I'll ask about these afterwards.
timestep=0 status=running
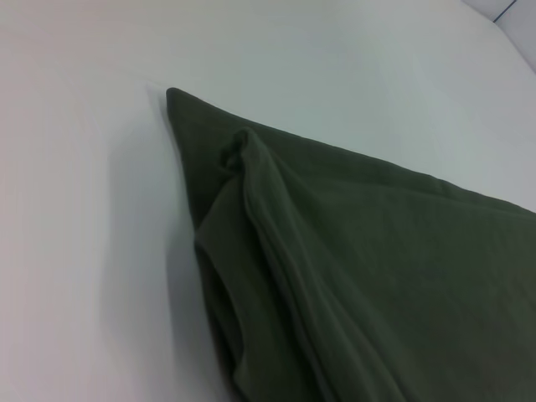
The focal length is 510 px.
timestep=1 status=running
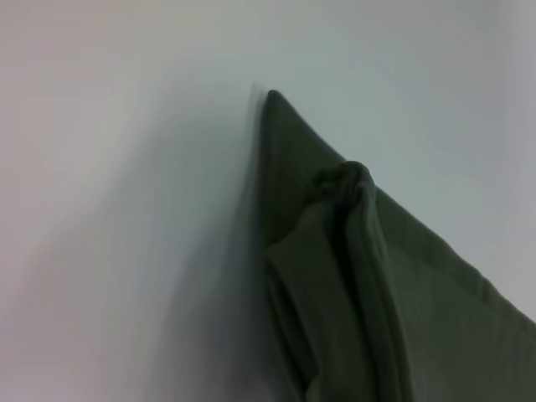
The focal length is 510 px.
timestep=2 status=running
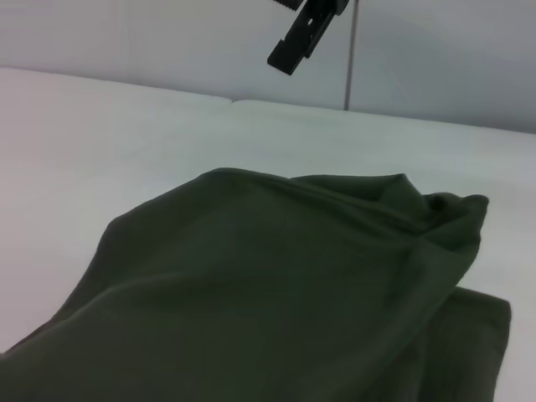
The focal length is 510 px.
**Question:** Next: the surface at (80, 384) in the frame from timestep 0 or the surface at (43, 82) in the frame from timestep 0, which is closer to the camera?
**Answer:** The surface at (80, 384) in the frame from timestep 0.

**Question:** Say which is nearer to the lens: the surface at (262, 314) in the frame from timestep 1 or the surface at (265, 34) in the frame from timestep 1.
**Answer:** The surface at (262, 314) in the frame from timestep 1.

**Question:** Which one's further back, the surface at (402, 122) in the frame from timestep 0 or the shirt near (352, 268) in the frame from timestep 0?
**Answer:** The surface at (402, 122) in the frame from timestep 0.

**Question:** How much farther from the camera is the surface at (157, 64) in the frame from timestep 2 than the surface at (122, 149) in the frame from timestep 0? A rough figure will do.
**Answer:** 58 cm.

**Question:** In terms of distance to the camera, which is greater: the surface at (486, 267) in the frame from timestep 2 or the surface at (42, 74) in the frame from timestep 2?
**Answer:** The surface at (42, 74) in the frame from timestep 2.

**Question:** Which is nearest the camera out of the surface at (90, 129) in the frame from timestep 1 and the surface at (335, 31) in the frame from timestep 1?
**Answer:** The surface at (90, 129) in the frame from timestep 1.

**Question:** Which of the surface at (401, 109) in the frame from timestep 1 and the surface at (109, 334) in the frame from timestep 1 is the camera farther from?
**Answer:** The surface at (401, 109) in the frame from timestep 1.

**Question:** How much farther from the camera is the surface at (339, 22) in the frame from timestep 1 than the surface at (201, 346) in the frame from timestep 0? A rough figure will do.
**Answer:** 17 cm.

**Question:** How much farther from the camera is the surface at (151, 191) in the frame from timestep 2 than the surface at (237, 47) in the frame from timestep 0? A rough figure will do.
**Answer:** 9 cm.

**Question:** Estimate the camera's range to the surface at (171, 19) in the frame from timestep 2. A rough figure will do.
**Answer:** 79 cm.

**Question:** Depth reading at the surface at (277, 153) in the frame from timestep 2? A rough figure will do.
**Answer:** 58 cm.

